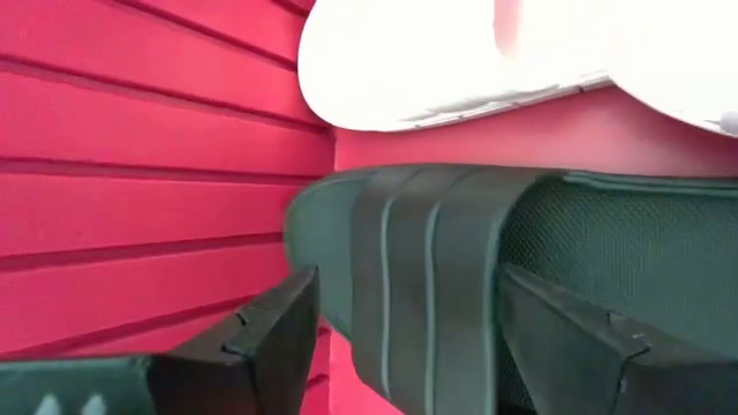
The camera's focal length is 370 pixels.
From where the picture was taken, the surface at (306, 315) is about 8.4cm away.
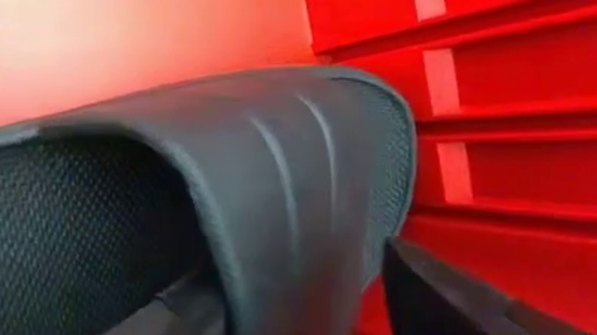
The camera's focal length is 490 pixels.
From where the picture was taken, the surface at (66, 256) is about 11.4cm away.
